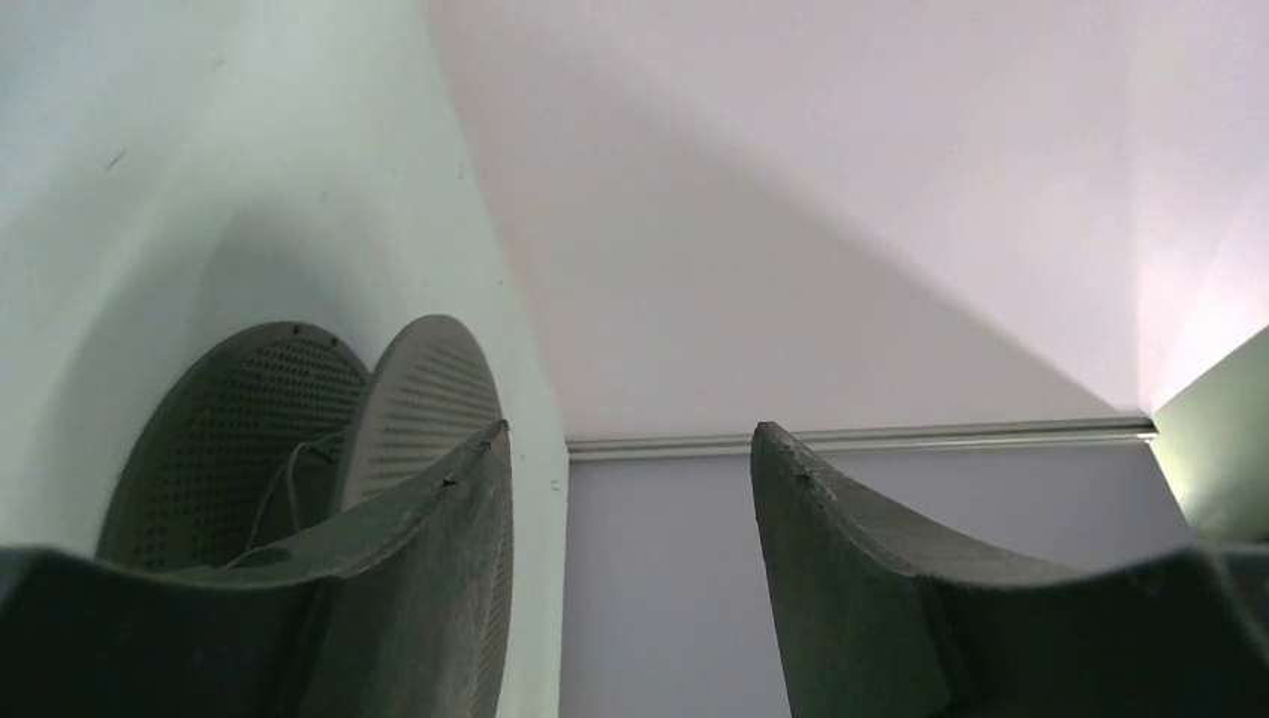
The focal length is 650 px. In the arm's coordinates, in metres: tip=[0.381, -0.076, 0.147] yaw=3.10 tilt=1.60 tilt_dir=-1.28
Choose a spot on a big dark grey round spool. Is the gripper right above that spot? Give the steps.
Big dark grey round spool: pixel (267, 395)
Where the gripper would land: (37, 479)
Gap right in the image: about 0.031 m
Gap up in the image: about 0.082 m
Image right, in the arm's axes = (cos(yaw), sin(yaw)) = (cos(3.10), sin(3.10)) = (-0.999, 0.042)
Image up, in the arm's axes = (-sin(yaw), cos(yaw)) = (-0.042, -0.999)
Move = gap right * image right + gap up * image up = 0.031 * (-0.999, 0.042) + 0.082 * (-0.042, -0.999) = (-0.034, -0.081) m
Goal = tip + move = (0.381, -0.076) + (-0.034, -0.081) = (0.347, -0.157) m
Distance to move = sqrt((-0.034)^2 + (-0.081)^2) = 0.088 m
Lined up (within 0.02 m)? 0.088 >= 0.02, so no
